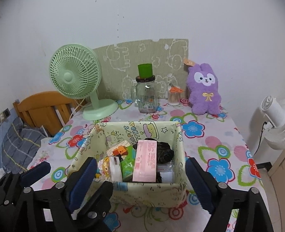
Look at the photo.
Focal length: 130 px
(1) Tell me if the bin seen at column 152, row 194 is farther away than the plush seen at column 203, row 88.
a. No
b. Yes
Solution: a
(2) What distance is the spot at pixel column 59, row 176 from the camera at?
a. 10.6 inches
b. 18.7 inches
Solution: a
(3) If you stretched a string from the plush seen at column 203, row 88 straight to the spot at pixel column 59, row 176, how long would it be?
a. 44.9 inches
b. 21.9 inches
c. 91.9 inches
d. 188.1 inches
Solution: b
